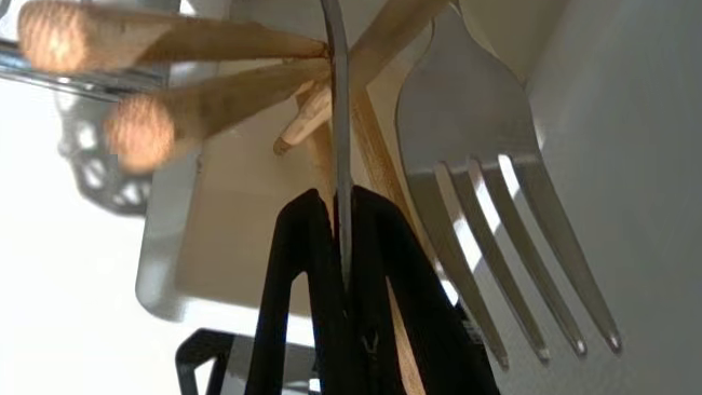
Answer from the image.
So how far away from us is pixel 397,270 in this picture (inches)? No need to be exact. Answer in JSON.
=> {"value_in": 4}
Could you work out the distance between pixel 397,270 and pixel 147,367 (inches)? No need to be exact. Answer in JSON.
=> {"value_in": 45}
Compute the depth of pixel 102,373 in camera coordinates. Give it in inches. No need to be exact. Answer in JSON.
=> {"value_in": 46}
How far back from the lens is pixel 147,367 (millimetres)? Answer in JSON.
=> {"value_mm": 1169}
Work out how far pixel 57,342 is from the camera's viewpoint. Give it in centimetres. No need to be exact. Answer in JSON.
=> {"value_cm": 111}
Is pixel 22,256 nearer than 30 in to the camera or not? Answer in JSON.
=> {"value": false}
